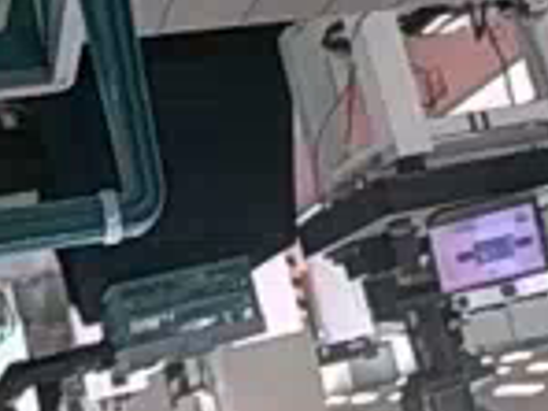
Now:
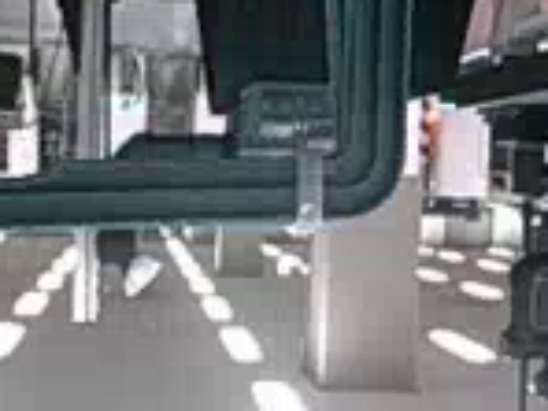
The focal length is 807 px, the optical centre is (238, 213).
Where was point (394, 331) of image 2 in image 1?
out of view
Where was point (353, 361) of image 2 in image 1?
out of view
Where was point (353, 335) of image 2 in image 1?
out of view
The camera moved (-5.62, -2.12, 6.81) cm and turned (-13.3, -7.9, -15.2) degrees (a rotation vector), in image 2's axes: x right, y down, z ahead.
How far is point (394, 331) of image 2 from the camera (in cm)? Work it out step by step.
In image 1: out of view, so can't triangulate
Depth by eye ≈ 503.3 cm
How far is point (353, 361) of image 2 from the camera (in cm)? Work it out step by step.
In image 1: out of view, so can't triangulate
Depth by eye ≈ 504.2 cm
